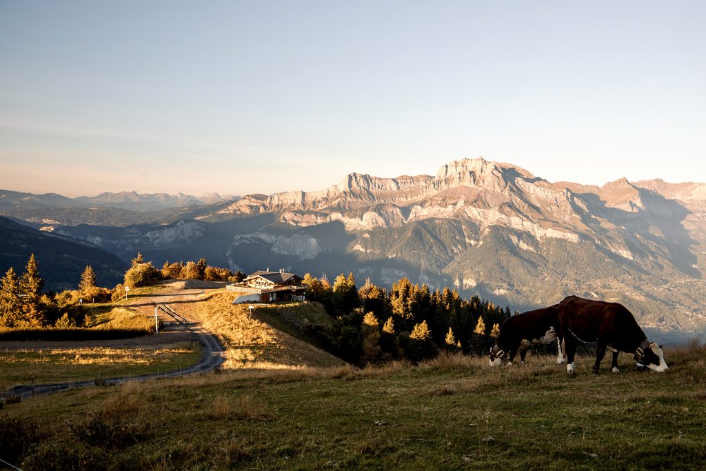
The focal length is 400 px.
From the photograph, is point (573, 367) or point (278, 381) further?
point (278, 381)

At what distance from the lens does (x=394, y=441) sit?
10.8 m

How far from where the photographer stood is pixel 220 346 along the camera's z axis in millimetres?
56844

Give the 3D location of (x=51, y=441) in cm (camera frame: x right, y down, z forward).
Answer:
(-1033, 706, 1366)

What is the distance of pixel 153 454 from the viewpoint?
1174cm

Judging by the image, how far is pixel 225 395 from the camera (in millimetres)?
20938

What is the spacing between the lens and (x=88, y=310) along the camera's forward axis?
257ft

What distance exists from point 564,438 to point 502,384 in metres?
8.01

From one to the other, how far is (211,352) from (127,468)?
44704 millimetres

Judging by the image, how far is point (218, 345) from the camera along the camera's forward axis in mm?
57250

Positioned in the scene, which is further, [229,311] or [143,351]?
[229,311]

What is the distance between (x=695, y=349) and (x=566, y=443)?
47.6ft

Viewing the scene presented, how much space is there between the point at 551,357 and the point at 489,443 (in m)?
17.1

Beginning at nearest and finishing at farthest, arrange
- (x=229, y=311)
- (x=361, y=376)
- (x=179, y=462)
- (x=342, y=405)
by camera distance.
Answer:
(x=179, y=462), (x=342, y=405), (x=361, y=376), (x=229, y=311)

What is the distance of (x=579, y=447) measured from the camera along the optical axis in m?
8.72

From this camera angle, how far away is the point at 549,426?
10797 millimetres

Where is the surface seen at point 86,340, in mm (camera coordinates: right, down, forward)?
(-39064, 15363, 58500)

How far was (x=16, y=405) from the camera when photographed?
22.1 m

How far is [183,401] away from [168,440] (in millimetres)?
7354

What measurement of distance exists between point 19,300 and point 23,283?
5463 mm

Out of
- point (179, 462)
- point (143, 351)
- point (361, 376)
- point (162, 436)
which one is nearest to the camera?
point (179, 462)

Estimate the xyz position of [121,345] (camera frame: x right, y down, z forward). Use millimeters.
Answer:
(-31663, 15006, 54625)

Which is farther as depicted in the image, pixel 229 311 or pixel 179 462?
pixel 229 311
